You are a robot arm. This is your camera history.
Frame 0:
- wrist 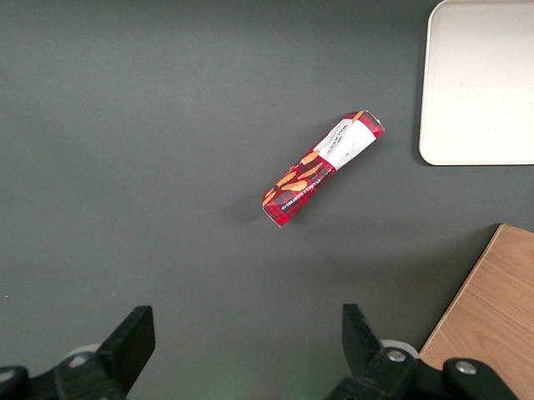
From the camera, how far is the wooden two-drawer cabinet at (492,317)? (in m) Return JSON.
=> {"estimate_m": 0.522}
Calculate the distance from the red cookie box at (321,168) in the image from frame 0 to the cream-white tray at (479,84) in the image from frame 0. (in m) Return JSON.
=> {"estimate_m": 0.322}
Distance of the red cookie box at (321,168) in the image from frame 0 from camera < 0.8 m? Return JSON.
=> {"estimate": true}
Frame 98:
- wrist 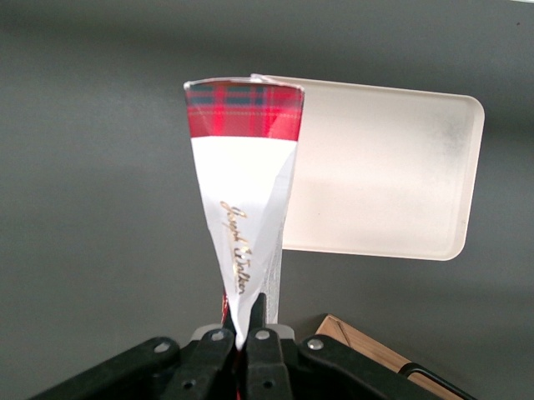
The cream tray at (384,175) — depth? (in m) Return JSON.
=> {"estimate_m": 0.520}
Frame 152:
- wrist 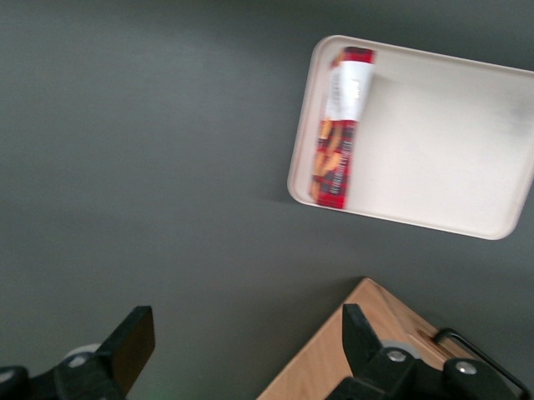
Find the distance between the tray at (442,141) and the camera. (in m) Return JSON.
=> {"estimate_m": 0.517}
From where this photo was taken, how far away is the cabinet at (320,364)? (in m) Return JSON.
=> {"estimate_m": 0.506}
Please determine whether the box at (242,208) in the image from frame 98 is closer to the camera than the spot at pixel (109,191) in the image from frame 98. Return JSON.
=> {"estimate": true}
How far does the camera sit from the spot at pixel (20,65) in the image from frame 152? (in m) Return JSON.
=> {"estimate_m": 0.531}
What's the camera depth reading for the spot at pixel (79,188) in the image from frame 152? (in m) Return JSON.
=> {"estimate_m": 0.567}
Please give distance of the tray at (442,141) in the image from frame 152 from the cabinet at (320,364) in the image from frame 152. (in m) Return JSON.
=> {"estimate_m": 0.404}
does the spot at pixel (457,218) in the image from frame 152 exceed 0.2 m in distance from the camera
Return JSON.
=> {"estimate": true}
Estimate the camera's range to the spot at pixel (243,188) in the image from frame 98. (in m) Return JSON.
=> {"estimate_m": 0.124}
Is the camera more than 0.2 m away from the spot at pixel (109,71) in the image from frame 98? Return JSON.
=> {"estimate": true}
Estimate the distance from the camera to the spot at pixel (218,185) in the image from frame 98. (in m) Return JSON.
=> {"estimate_m": 0.125}
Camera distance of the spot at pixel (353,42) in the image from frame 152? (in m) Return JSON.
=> {"estimate_m": 0.492}
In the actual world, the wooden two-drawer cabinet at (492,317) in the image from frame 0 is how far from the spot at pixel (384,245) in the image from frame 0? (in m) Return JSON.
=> {"estimate_m": 0.198}
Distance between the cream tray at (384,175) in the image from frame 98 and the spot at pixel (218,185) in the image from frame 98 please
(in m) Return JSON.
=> {"estimate_m": 0.446}
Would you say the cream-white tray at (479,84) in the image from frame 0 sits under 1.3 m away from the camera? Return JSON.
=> {"estimate": true}
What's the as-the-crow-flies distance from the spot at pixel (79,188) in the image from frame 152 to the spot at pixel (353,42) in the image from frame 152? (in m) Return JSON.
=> {"estimate_m": 0.517}
